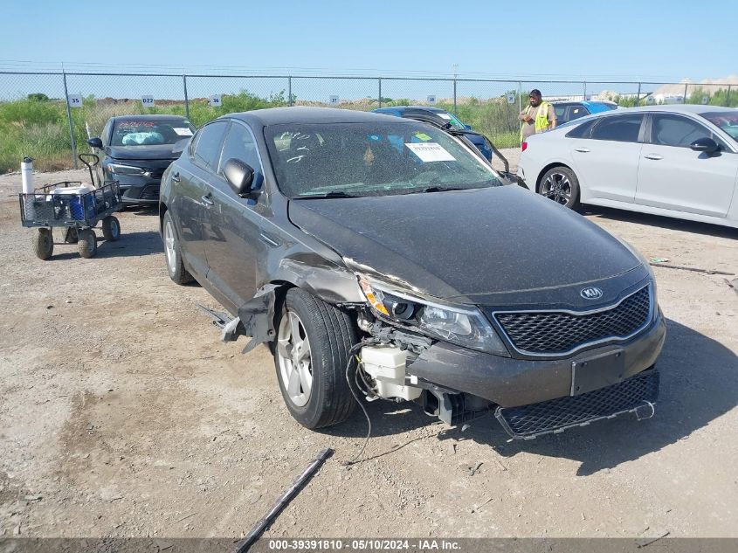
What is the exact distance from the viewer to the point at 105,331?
5.21 m

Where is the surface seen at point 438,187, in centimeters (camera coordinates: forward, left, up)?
(433, -45, 58)

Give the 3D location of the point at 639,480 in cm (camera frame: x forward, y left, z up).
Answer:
(317, -128, -97)

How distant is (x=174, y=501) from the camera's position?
305 cm

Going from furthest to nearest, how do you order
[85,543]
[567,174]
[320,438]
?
[567,174] → [320,438] → [85,543]

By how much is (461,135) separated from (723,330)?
8.66 ft

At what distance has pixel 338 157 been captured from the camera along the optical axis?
432 cm

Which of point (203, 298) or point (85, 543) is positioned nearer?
point (85, 543)

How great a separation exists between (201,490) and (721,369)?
3344 mm

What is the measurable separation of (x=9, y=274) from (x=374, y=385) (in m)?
5.32

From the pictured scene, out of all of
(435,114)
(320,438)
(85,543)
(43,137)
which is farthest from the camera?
(43,137)

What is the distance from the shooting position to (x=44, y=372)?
4.45 m

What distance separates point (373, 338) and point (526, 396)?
2.44ft

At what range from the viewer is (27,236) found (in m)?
9.01

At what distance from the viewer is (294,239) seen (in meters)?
3.64

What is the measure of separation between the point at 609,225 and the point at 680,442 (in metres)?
5.90

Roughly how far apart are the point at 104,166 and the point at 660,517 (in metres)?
9.52

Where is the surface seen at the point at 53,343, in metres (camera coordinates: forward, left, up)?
(4.95, 2.34, -0.50)

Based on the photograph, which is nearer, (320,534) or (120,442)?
(320,534)

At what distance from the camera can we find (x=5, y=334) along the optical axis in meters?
5.16

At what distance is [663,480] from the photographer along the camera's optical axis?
3.17 m

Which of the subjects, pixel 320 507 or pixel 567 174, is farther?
pixel 567 174

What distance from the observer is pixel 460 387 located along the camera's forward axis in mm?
2949
